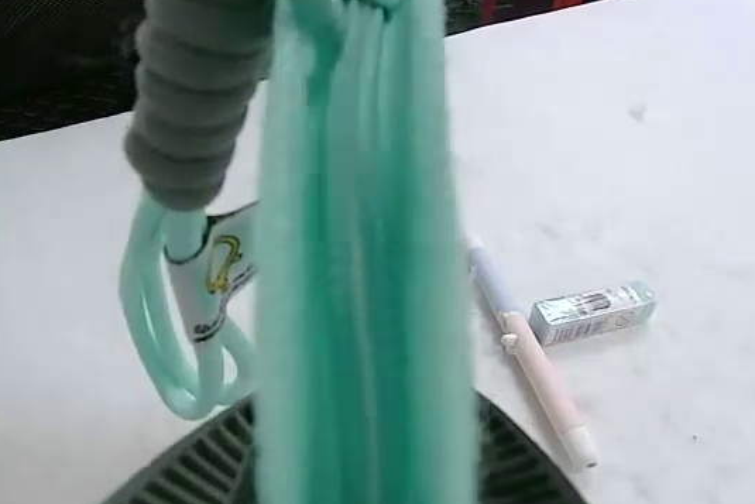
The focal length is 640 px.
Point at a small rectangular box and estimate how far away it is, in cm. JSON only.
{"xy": [593, 311], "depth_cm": 30.5}
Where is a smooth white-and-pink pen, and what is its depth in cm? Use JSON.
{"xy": [529, 356], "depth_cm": 29.4}
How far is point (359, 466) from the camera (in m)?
0.087
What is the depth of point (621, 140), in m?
0.431
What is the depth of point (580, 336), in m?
0.310
